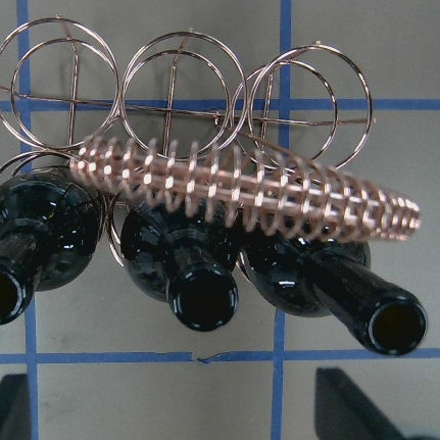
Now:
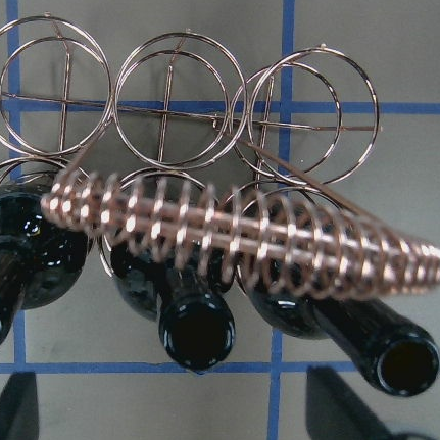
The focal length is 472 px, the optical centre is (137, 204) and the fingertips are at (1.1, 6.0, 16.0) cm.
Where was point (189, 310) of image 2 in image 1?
[196, 275]
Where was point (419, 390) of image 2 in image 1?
[408, 349]
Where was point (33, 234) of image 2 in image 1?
[49, 217]
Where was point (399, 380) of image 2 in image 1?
[389, 340]
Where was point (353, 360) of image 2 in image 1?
[348, 327]
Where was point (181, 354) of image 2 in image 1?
[189, 317]
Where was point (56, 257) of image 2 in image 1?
[70, 241]
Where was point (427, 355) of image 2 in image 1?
[414, 316]
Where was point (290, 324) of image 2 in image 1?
[291, 302]
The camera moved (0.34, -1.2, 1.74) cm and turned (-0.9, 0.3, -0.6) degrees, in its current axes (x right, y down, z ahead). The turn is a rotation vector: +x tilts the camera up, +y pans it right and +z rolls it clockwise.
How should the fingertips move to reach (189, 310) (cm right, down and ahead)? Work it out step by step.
In image 1: (196, 275)
Lens distortion: small
With the camera's turn undone = (196, 275) rotated by (0.9, -0.3, 0.6) degrees = (193, 268)
Disparity in y = 268 − 310 = -42 px
Pixels from centre = 268 − 204 = 64 px
Depth = (focal length × move down − pixels from centre × move ahead) / disparity = (472 × (-1.2) − 64 × 1.74) / (-42) = (-566.4 − 111.36) / (-42) = -677.76 / (-42) = 16.1 cm
Right of the camera = (x − centre x) × depth / focal length = (189 − 137) × 16.1 / 472 = 1.8 cm
Down from the camera = (y − centre y) × depth / focal length = (310 − 204) × 16.1 / 472 = 3.6 cm
From the fingertips = (right, down, depth) − fingertips = (1.8, 3.6, 16.1) − (1.1, 6.0, 16.0) = (0.7, -2.4, 0.1) cm
Is that point where the fingertips would close? no
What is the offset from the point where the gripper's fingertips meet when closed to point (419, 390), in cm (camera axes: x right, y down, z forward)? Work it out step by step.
In image 1: (408, 349)
Lens distortion: small
With the camera's turn undone = (408, 349) rotated by (0.9, -0.3, 0.6) degrees = (402, 343)
Disparity in y = 343 − 390 = -47 px
Pixels from centre = 343 − 204 = 139 px
Depth = (focal length × move down − pixels from centre × move ahead) / disparity = (472 × (-1.2) − 139 × 1.74) / (-47) = (-566.4 − 241.86) / (-47) = -808.26 / (-47) = 17.2 cm
Right of the camera = (x − centre x) × depth / focal length = (419 − 137) × 17.2 / 472 = 10.3 cm
Down from the camera = (y − centre y) × depth / focal length = (390 − 204) × 17.2 / 472 = 6.8 cm
From the fingertips = (right, down, depth) − fingertips = (10.3, 6.8, 17.2) − (1.1, 6.0, 16.0) = (9.2, 0.8, 1.2) cm
Is that point where the fingertips would close? no
